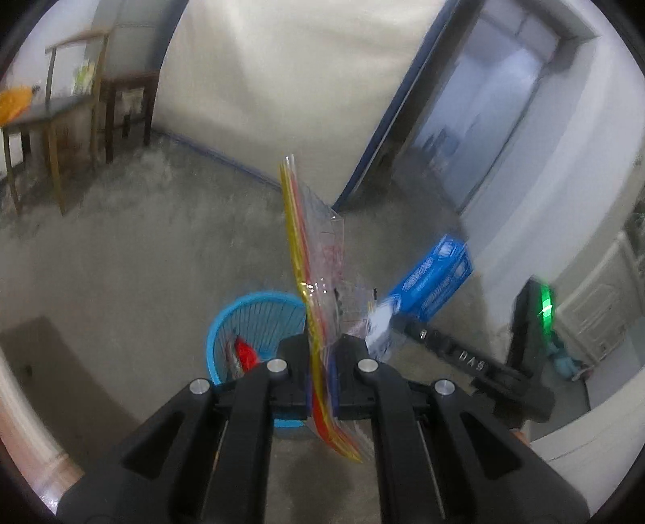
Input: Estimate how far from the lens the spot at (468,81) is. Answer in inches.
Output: The spot at (468,81) sits about 88.2in away.
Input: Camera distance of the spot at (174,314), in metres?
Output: Its depth is about 0.557m.
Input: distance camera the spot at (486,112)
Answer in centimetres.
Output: Around 206.1cm.
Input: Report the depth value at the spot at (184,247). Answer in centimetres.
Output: 72.0cm, roughly.
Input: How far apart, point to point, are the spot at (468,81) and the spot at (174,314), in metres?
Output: Best guess: 3.810m.
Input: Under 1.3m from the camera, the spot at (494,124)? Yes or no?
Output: No
